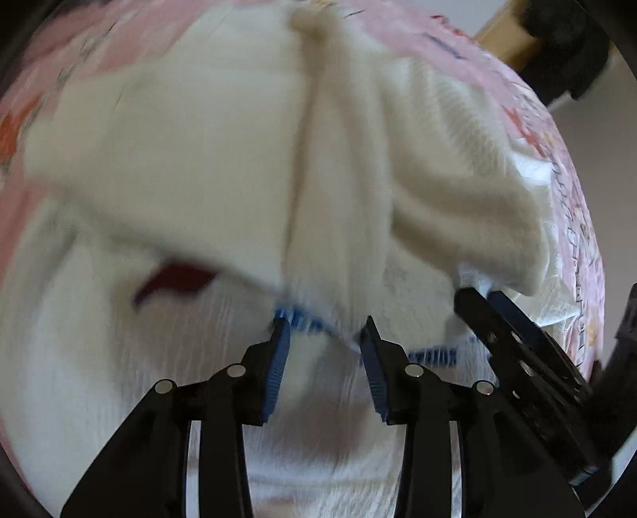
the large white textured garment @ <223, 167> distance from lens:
0.110 m
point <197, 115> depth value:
0.112 m
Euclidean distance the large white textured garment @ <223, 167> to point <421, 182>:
0.108 m
